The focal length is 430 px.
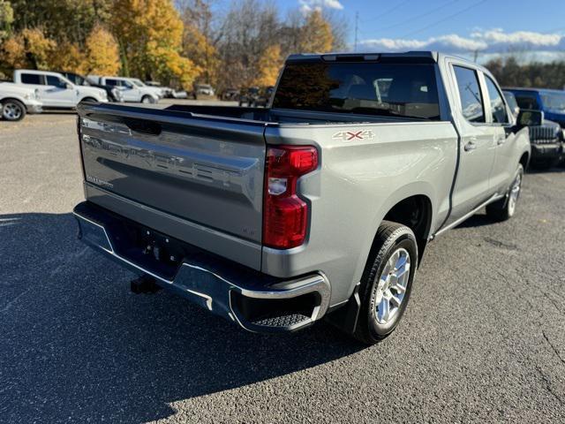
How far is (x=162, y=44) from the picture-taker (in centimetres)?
3991

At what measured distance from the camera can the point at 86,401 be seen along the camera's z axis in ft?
7.92

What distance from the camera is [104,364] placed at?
2727 millimetres

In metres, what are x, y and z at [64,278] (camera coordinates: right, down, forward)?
(-1.93, 0.59, 3.80)

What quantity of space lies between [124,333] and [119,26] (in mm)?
38163

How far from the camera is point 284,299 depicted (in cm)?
219

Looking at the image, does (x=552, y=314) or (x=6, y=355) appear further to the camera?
(x=552, y=314)

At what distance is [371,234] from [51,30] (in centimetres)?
3867

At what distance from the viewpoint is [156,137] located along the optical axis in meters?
2.54

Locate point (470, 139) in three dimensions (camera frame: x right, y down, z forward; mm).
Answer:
(1633, -634, 3725)

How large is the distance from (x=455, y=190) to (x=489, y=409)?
188cm

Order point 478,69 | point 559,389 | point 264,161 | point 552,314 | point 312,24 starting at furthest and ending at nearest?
1. point 312,24
2. point 478,69
3. point 552,314
4. point 559,389
5. point 264,161

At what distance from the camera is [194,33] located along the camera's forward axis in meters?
50.8

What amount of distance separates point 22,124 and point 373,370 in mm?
15557

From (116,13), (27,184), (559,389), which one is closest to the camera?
(559,389)

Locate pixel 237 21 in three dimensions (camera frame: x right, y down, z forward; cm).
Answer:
(-622, -2601, 5850)

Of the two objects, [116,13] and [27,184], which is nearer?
[27,184]

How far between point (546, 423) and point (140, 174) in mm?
2808

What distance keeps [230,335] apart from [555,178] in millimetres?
9832

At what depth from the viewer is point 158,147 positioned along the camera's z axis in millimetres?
2531

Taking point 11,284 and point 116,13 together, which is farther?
point 116,13

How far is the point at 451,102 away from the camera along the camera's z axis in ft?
11.7

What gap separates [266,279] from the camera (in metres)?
2.20
